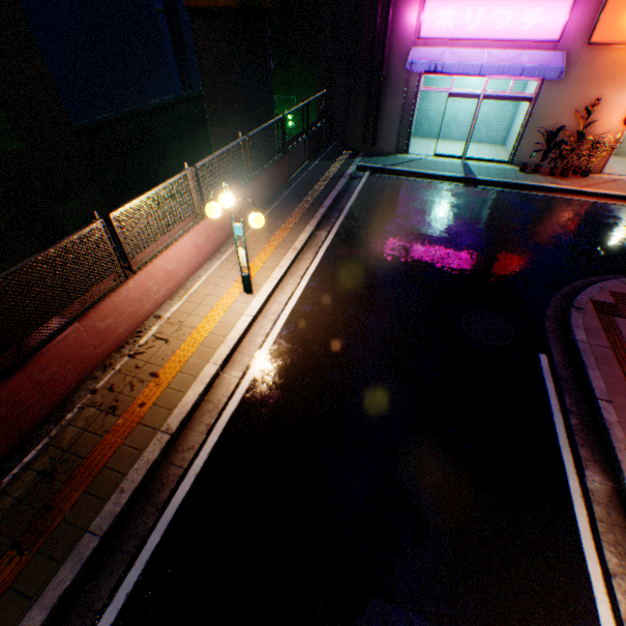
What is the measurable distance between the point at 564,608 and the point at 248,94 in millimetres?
14301

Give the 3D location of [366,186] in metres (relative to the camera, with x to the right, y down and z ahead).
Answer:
(2.06, -4.84, 12.68)

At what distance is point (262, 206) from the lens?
10.6m

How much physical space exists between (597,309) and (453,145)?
12.1 meters

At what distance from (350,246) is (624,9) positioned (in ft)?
37.2

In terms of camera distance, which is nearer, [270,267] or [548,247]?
[270,267]

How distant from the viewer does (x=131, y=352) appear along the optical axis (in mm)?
6151

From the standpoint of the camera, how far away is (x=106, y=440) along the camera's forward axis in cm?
488

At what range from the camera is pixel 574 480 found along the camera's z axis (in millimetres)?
4706

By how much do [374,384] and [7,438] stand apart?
18.1 ft

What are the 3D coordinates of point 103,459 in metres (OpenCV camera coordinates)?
(-2.95, 2.07, 4.67)

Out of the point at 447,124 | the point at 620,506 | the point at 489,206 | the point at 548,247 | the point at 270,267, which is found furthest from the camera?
the point at 447,124

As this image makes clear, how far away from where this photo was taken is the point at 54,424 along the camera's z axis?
16.5ft

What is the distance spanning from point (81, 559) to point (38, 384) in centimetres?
247

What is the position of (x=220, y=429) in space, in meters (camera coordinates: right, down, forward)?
(-1.46, 1.85, 5.24)

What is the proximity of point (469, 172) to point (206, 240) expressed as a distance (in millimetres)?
11006

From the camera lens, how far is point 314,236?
978 centimetres

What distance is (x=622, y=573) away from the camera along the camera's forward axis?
3912 mm

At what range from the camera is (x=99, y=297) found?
5511 millimetres

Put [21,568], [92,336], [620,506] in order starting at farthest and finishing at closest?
[92,336], [620,506], [21,568]

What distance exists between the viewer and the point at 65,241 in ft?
15.5
